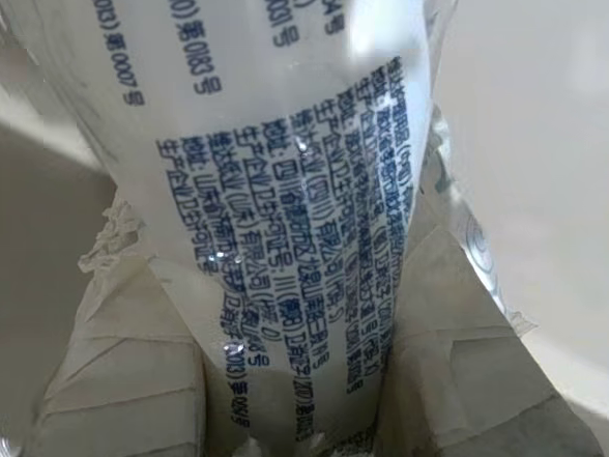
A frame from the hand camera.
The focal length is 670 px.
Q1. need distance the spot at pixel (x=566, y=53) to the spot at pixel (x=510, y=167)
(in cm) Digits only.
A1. 5.7

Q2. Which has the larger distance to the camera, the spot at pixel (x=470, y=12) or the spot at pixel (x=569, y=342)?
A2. spot at pixel (x=569, y=342)

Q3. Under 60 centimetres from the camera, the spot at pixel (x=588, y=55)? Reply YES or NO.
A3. YES

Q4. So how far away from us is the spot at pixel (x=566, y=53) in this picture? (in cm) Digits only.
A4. 28.2

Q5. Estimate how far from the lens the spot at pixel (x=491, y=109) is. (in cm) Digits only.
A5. 29.6

